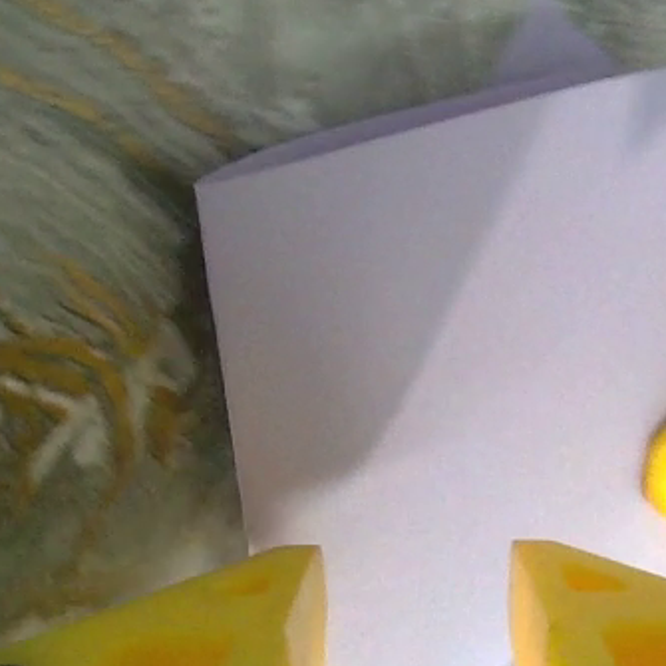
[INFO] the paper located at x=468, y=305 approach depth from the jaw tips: 1.1 in
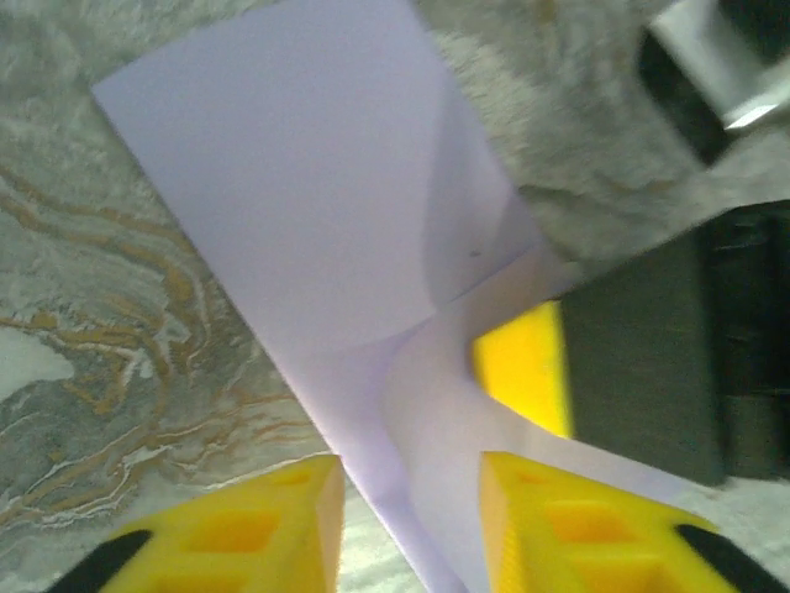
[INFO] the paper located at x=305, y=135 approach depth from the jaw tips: 3.1 in
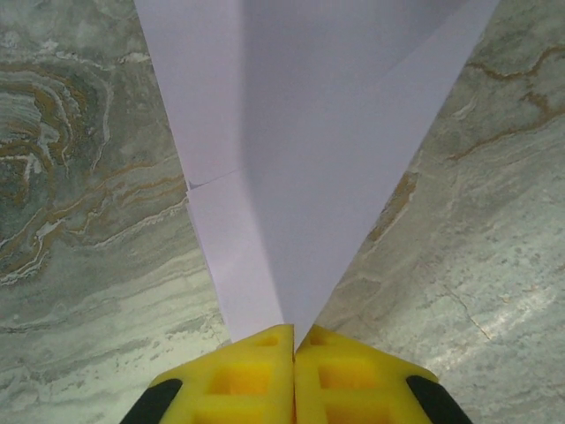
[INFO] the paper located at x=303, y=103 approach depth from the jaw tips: 1.7 in
